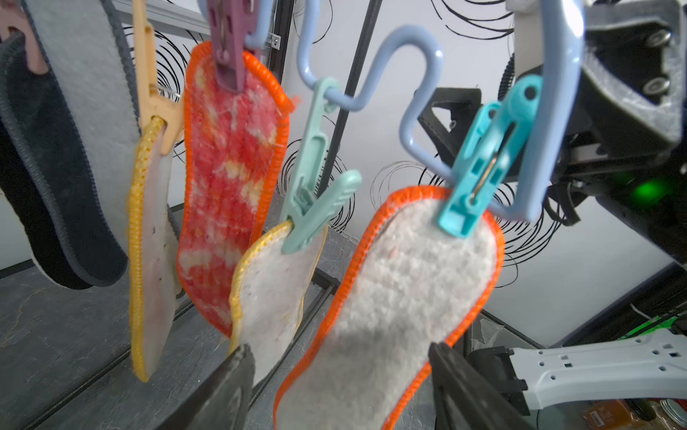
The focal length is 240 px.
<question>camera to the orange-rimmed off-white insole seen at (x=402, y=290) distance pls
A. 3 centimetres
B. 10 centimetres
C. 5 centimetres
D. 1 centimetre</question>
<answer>B</answer>
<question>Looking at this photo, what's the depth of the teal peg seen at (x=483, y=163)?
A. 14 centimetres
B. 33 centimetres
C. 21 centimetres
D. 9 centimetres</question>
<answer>D</answer>
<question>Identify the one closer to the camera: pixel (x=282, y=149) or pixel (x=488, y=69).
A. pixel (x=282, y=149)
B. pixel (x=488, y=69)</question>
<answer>A</answer>
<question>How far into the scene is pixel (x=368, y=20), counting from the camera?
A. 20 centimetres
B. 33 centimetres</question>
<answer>B</answer>
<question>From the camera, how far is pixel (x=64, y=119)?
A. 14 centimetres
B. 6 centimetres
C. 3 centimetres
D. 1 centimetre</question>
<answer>A</answer>
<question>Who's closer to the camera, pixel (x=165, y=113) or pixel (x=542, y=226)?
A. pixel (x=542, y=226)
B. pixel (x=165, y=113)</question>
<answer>B</answer>
